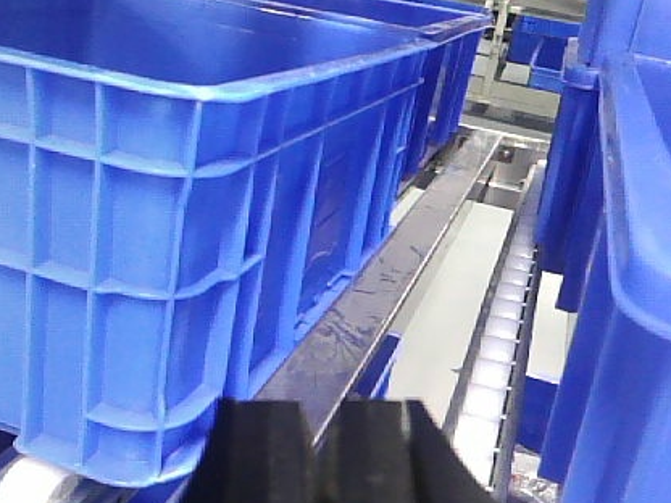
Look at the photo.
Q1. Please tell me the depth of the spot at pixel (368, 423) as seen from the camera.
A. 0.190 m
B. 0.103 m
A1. B.

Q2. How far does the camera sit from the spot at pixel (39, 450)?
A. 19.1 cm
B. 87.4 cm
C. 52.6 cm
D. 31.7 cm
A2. D.

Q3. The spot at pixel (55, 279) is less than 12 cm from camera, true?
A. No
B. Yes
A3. A.

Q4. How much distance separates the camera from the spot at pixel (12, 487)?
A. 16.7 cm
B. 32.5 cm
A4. B.

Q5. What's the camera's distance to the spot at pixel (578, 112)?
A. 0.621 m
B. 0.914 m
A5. A.

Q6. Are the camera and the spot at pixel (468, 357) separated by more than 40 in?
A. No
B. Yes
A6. A.

